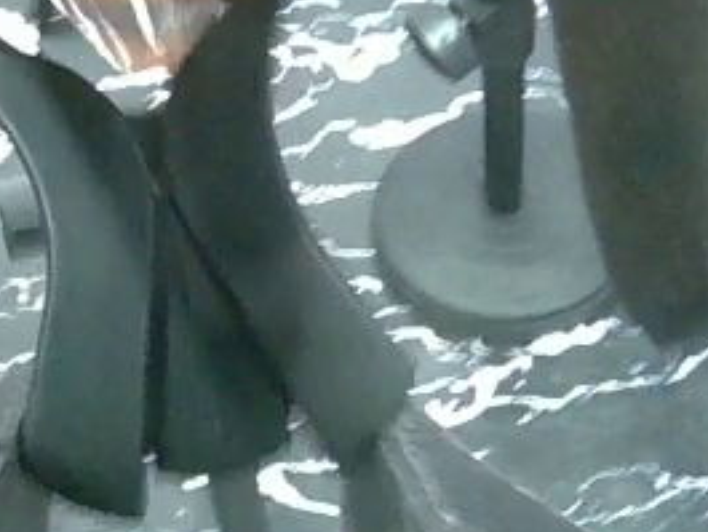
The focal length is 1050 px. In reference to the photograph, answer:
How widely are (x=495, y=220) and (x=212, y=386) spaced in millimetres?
355

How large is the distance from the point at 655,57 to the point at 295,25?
0.520 metres

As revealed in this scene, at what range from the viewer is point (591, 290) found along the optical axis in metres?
0.448

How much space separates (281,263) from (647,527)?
33.0cm

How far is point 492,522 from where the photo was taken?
89 millimetres

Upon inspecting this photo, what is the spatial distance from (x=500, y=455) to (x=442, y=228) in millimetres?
101

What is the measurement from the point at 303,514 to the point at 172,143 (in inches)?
13.01

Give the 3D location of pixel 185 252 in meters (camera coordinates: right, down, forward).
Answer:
(-0.018, -0.001, 0.113)

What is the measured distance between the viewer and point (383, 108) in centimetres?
52.2

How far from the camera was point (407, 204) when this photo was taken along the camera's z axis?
0.476 metres

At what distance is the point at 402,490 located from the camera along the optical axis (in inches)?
3.80

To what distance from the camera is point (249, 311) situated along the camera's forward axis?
11.4 centimetres

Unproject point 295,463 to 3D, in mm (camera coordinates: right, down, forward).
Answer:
(-25, 81, 432)

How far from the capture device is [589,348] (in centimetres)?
44.7

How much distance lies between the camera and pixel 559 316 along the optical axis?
44.9cm

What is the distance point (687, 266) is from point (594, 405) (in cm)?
39.3

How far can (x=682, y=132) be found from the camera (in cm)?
5.1

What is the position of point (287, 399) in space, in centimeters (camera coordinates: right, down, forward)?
(-0.8, 1.5, 12.2)
